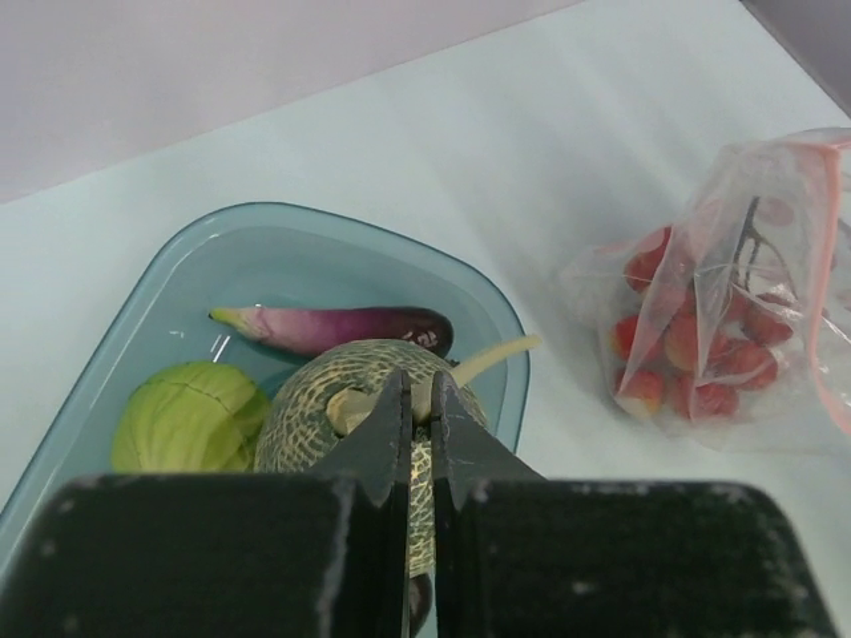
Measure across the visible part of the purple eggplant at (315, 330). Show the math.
Actual size ≈ 15.2 cm
Edge pixels: (237, 330), (452, 332)
Size in pixels = sqrt((452 - 237)^2 + (332 - 330)^2) = 215 px
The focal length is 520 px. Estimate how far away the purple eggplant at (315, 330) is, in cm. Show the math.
Distance = focal length * actual size / size in pixels = 520 * 15.2 / 215 = 36.8 cm
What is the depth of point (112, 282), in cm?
38.5
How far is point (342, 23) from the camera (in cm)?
42.1
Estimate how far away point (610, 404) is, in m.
0.40
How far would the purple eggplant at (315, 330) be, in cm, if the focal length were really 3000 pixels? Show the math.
Distance = focal length * actual size / size in pixels = 3000 * 15.2 / 215 = 212.1 cm
